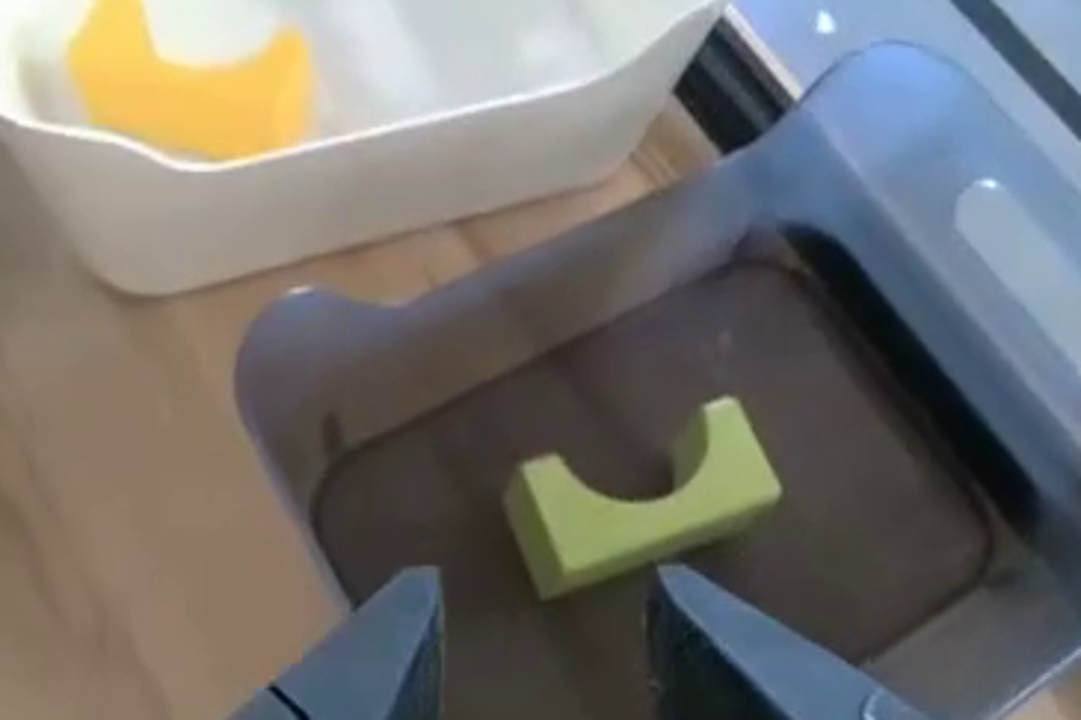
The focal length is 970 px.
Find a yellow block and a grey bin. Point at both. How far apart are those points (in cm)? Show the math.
Yellow block: pixel (188, 81), depth ≈ 27.1 cm
Grey bin: pixel (889, 262), depth ≈ 27.9 cm
Gap in the image plane ≈ 20.7 cm
Depth gap = 27.9 - 27.1 = 0.8 cm
Distance = sqrt(gap in the image plane^2 + depth gap^2) = sqrt(20.7^2 + 0.8^2) = 20.7 cm
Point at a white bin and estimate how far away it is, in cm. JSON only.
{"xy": [389, 128], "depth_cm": 23.8}
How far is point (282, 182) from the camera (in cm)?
24.0
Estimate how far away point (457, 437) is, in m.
0.27
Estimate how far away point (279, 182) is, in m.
0.24
